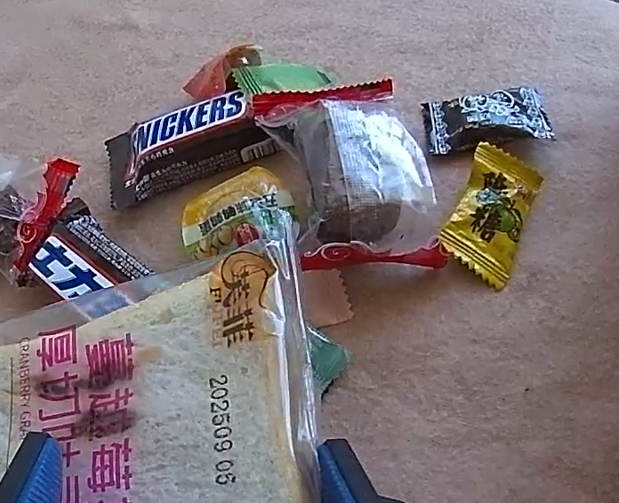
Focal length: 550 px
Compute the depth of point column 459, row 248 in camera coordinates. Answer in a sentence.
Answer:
Point column 459, row 248 has a depth from the camera of 17.9 cm.
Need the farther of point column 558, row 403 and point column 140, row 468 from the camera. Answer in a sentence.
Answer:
Of point column 558, row 403 and point column 140, row 468, the one farther from the camera is point column 558, row 403.
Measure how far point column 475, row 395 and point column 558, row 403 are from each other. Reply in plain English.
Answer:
Straight-line distance, point column 475, row 395 to point column 558, row 403: 2.9 cm.
